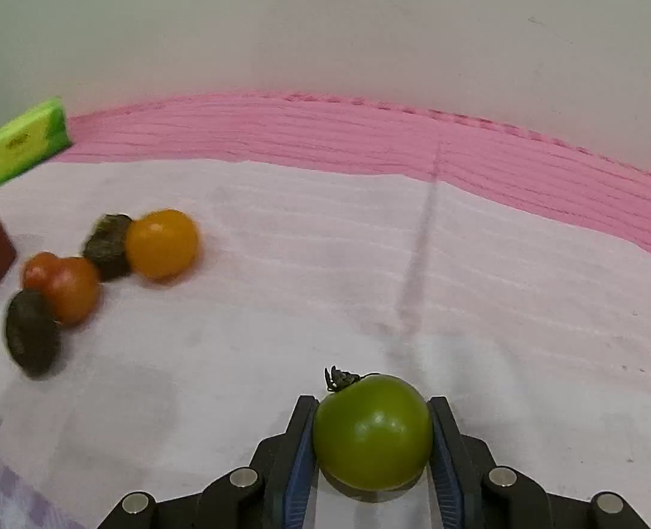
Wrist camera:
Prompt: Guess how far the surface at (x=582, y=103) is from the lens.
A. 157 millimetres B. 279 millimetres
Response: B

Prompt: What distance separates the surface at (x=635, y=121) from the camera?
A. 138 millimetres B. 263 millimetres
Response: B

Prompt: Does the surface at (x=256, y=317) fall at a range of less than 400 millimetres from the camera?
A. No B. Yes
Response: B

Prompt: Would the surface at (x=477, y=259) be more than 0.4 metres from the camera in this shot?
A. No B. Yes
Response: A

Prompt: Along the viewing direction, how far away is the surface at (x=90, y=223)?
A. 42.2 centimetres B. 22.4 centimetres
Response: B

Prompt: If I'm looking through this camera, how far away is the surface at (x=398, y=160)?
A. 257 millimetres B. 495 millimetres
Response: A

